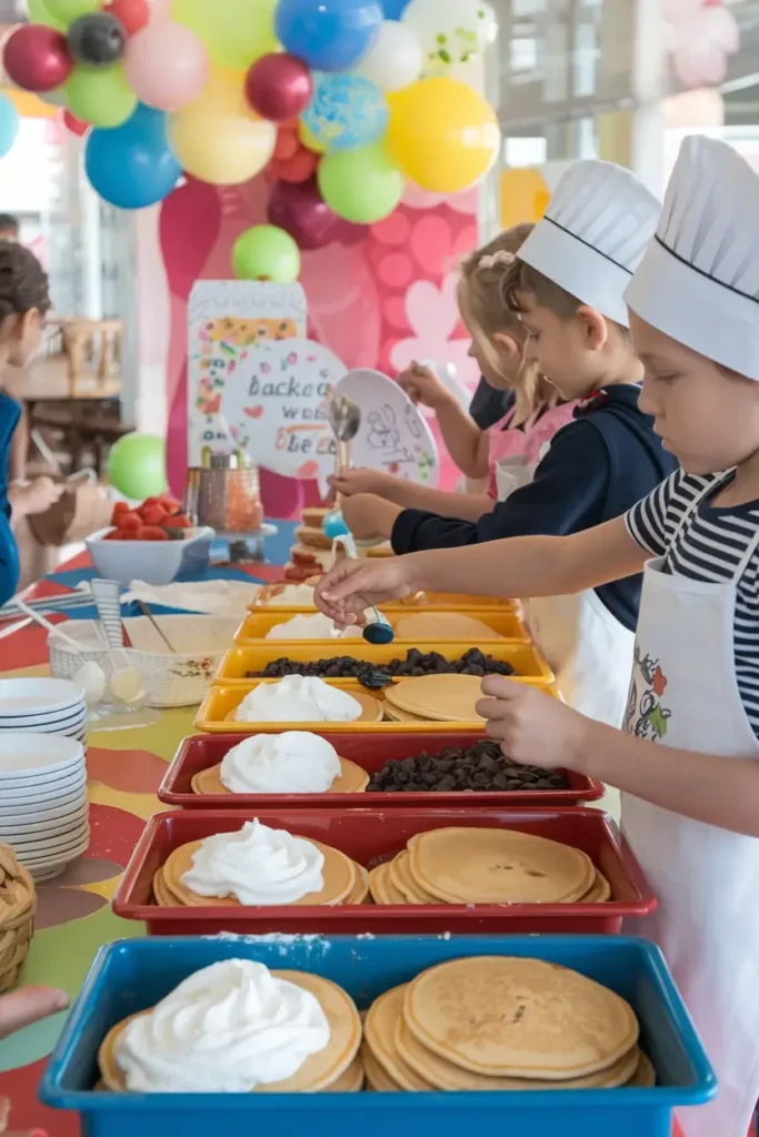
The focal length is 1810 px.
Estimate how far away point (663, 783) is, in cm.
120.5
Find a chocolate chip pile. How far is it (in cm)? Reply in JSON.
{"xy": [389, 670], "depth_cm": 166.1}
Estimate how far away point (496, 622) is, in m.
1.854
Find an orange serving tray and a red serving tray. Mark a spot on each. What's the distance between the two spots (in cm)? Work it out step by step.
Orange serving tray: pixel (239, 690), depth ~ 158.8 cm
Red serving tray: pixel (373, 849), depth ~ 127.9 cm
Gap across the image ~ 15.1 cm
Depth gap = 158.8 - 127.9 = 30.9 cm
Distance = sqrt(gap across the image**2 + depth gap**2) = sqrt(15.1**2 + 30.9**2) = 34.4 cm
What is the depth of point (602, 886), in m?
1.211
